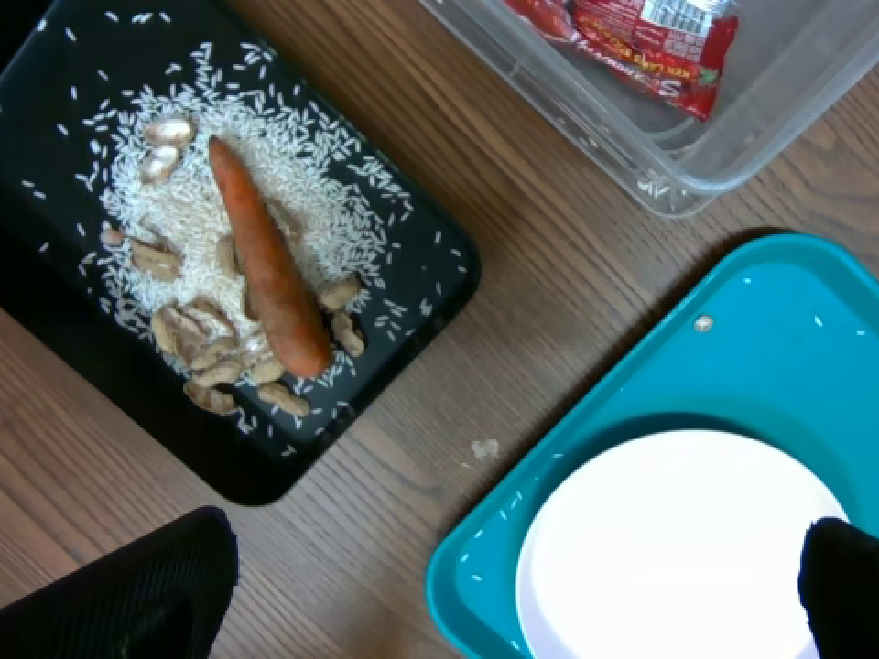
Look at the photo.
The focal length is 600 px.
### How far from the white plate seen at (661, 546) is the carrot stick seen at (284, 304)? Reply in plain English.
Measured in 3D, the distance from the carrot stick seen at (284, 304) to the white plate seen at (661, 546) is 24.2 centimeters.

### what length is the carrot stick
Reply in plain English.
A ruler laid along the carrot stick would read about 13.4 centimeters.

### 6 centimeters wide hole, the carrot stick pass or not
Yes.

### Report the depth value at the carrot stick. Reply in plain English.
In camera coordinates, the carrot stick has a depth of 29.9 centimeters.

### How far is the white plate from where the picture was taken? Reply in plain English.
From the viewpoint of this photo, the white plate is 33.3 centimeters away.

